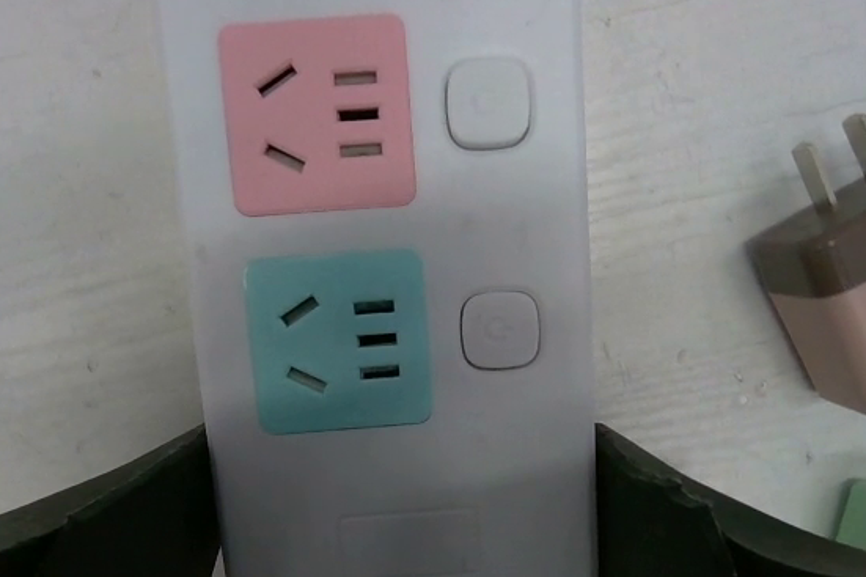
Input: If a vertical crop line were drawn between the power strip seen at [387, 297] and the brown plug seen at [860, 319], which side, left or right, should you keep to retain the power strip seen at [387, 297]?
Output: left
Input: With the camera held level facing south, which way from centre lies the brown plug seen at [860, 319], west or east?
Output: west
